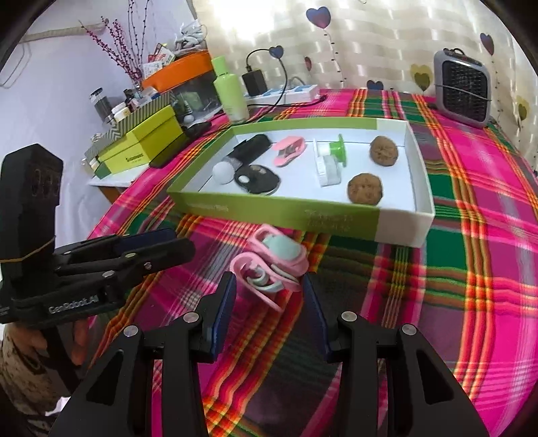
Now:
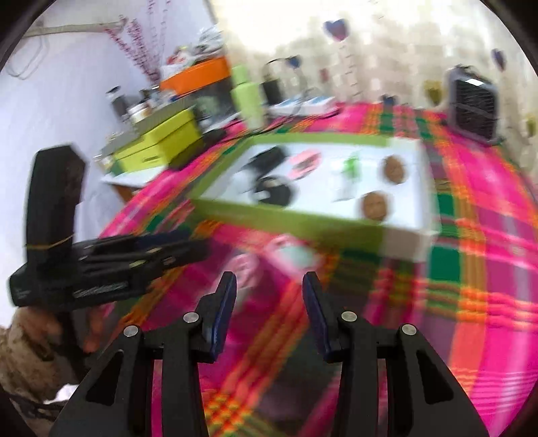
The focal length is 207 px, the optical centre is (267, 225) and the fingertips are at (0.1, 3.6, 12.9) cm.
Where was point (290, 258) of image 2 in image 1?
[278, 249]
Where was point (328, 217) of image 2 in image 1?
[316, 202]
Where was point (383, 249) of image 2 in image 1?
[376, 234]
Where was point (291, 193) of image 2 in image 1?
[275, 181]
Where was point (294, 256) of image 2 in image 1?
[282, 248]
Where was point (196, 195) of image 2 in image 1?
[176, 190]
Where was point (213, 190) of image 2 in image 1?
[193, 183]
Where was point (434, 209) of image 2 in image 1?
[427, 191]
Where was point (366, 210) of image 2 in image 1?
[355, 194]
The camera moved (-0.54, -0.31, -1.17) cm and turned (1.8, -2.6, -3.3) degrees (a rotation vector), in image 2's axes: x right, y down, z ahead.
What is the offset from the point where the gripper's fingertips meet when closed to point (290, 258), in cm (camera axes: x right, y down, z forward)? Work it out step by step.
Same point in image 1: (278, 249)
Lens distortion: small
With the camera's turn undone = (278, 249) rotated by (-1.8, 2.6, 3.3) degrees = (286, 257)
Disparity in x = 286 − 290 = -4 px, too small to triangulate
Depth by eye ≈ 14.8 cm
Right of the camera = (x − centre x) × depth ÷ focal length = (290 − 267) × 14.8 ÷ 207 = 1.6 cm
Down from the camera = (y − centre y) × depth ÷ focal length = (258 − 225) × 14.8 ÷ 207 = 2.4 cm
Offset = (right, down, depth) − fingertips = (1.6, 2.4, 14.8) − (0.1, 3.6, 12.9) = (1.5, -1.2, 1.9) cm
Between the fingers? no
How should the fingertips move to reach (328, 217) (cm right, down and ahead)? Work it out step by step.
Same point in image 1: (316, 202)
Lens distortion: small
With the camera's turn undone = (316, 202) rotated by (-1.8, 2.6, 3.3) degrees = (327, 211)
Disparity in y = 211 − 217 = -6 px, too small to triangulate
Depth by eye ≈ 14.6 cm
Right of the camera = (x − centre x) × depth ÷ focal length = (328 − 267) × 14.6 ÷ 207 = 4.3 cm
Down from the camera = (y − centre y) × depth ÷ focal length = (217 − 225) × 14.6 ÷ 207 = -0.6 cm
Offset = (right, down, depth) − fingertips = (4.3, -0.6, 14.6) − (0.1, 3.6, 12.9) = (4.2, -4.2, 1.7) cm
Between the fingers? no
